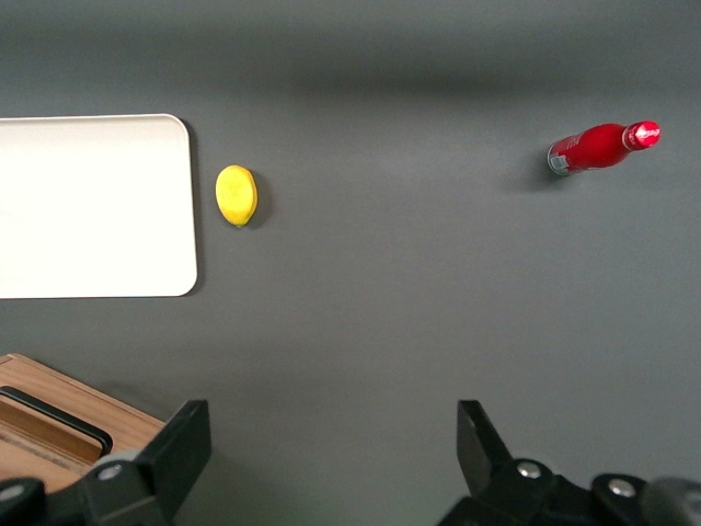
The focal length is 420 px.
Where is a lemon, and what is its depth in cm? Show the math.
Pixel: (237, 194)
Opposite edges: (236, 166), (236, 225)
Size in the image = 225 - 166 = 59 px
Physical size ≈ 8.3 cm
Distance = focal length * physical size / size in the image = 420 * 8.3 / 59 = 59.1 cm
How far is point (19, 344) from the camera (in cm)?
65.7
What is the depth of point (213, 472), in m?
0.679
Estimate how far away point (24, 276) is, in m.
0.643
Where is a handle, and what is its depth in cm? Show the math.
Pixel: (47, 410)
Opposite edges: (9, 385), (111, 449)
Size in the image = sqrt((111 - 9)^2 + (449 - 385)^2) = 120 px
Physical size ≈ 16.3 cm
Distance = focal length * physical size / size in the image = 420 * 16.3 / 120 = 57.0 cm
